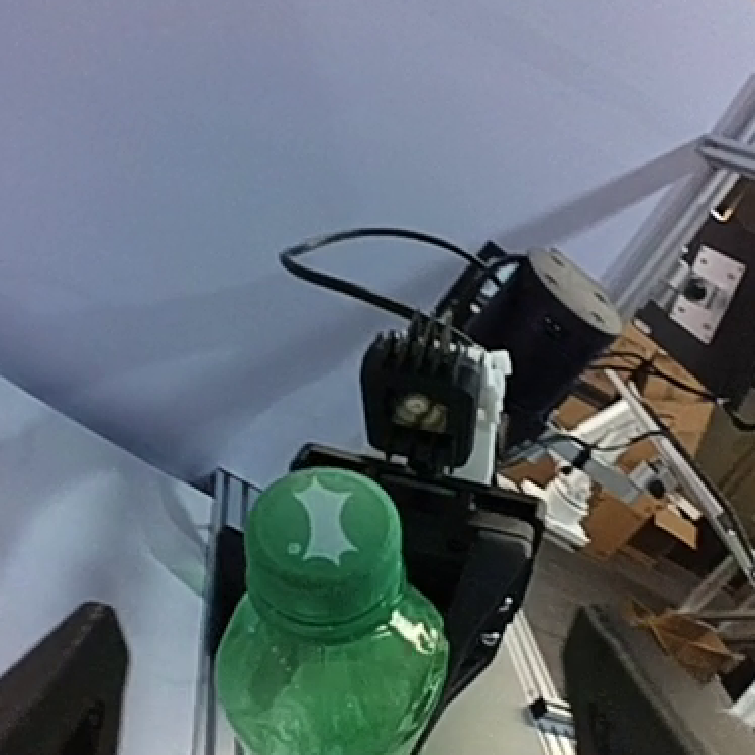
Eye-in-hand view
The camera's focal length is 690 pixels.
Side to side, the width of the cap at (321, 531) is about 2.8 cm.
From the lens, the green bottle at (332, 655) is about 12.4 cm away.
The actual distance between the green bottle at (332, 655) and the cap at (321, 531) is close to 3.0 cm.
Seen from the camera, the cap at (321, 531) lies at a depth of 11.7 cm.
